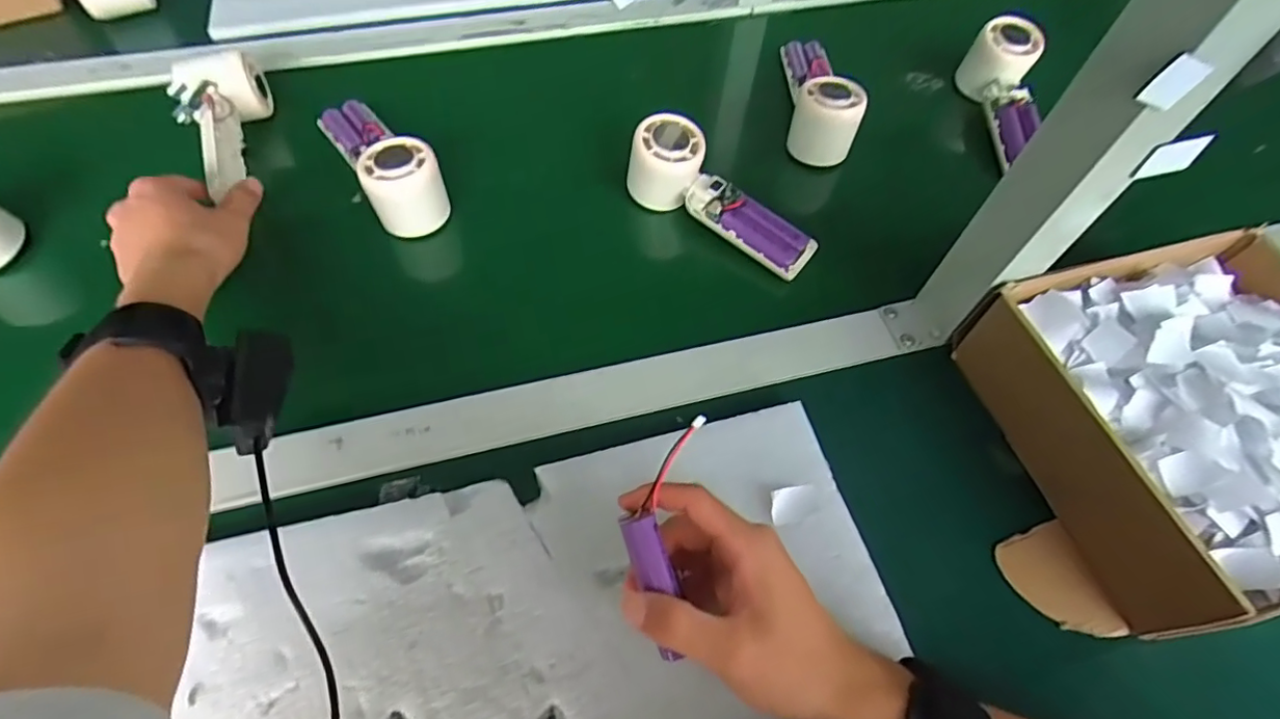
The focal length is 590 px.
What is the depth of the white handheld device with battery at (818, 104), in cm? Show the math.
Endpoints: (814, 40), (823, 168)
Real size ≈ 11.9 cm
Size in pixels = √((823 - 814)² + (168 - 40)²) = 128 px
Distance from the camera = focal length · real size / size in pixels = 590 · 11.9 / 128 = 54.9 cm
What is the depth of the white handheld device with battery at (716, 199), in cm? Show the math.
Endpoints: (635, 127), (792, 280)
Real size ≈ 17.5 cm
Size in pixels = √((792 - 635)² + (280 - 127)²) = 219 px
Distance from the camera = focal length · real size / size in pixels = 590 · 17.5 / 219 = 47.1 cm
